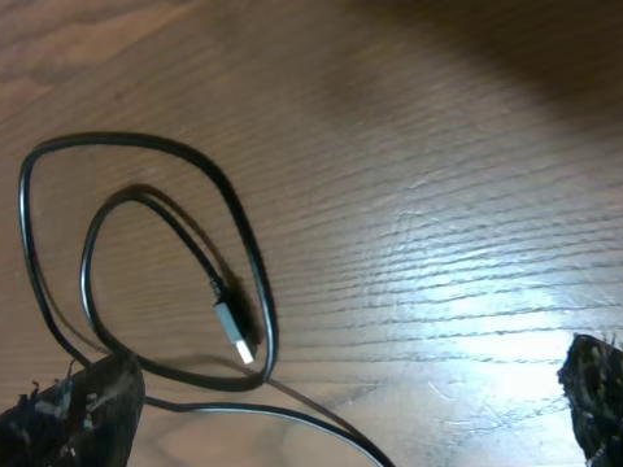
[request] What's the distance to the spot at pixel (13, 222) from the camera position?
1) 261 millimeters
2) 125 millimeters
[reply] 1)
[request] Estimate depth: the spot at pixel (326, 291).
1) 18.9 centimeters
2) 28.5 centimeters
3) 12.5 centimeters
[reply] 1)
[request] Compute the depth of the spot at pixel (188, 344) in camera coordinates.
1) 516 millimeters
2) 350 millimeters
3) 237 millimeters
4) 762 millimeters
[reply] 3)
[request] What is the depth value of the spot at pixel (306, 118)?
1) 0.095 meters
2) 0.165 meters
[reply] 2)
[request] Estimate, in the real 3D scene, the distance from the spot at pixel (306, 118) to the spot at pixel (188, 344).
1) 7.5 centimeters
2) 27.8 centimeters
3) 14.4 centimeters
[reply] 3)
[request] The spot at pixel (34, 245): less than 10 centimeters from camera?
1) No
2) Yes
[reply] 1)
